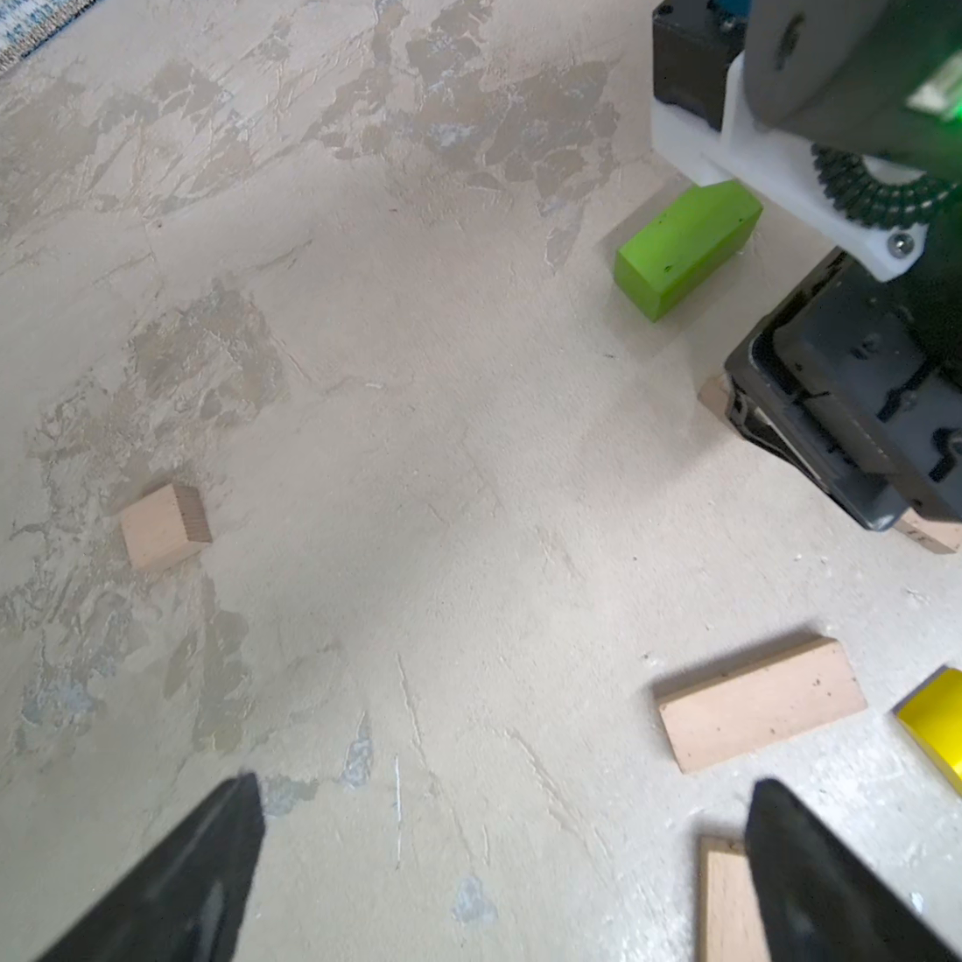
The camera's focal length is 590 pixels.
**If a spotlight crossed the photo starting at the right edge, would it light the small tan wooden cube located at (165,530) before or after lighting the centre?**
after

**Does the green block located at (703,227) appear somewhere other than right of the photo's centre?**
no

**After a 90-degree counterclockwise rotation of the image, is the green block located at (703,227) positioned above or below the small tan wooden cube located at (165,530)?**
above

